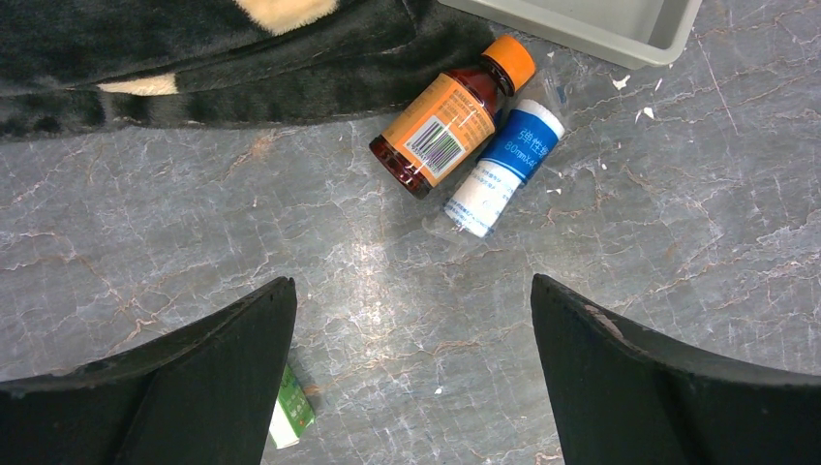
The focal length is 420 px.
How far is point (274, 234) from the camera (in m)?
0.278
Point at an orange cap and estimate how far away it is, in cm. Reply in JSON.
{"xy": [505, 50], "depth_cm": 22.4}
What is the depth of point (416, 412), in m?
0.281
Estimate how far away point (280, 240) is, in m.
0.278
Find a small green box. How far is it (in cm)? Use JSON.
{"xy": [291, 418], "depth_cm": 25.4}
